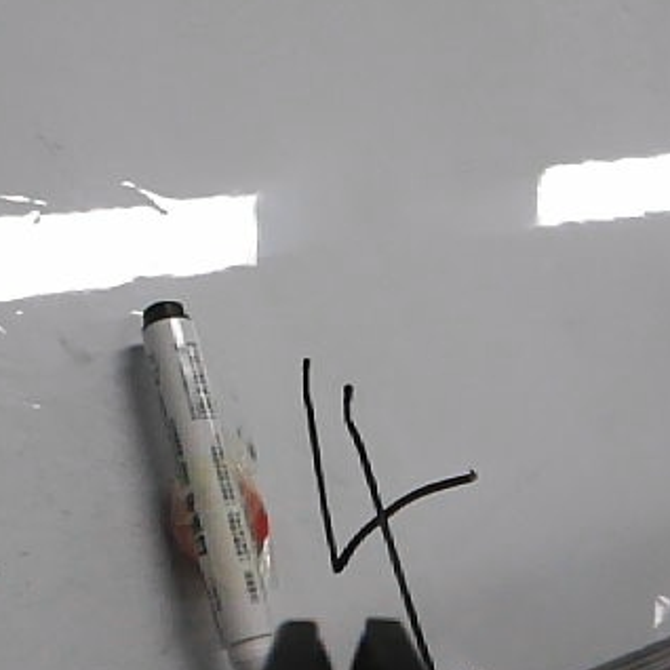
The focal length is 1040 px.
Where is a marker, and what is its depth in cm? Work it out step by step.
Pixel: (224, 542)
Endpoints: (189, 497), (242, 483)
Span in pixels = √((242 − 189)² + (497 − 483)²) = 55 px
Physical span ≈ 1.7 cm
Depth = focal length × physical span / span in pixels = 1040 × 1.7 / 55 = 32.1 cm
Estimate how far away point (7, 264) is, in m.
0.32
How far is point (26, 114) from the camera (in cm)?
33.6
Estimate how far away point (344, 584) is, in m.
0.34
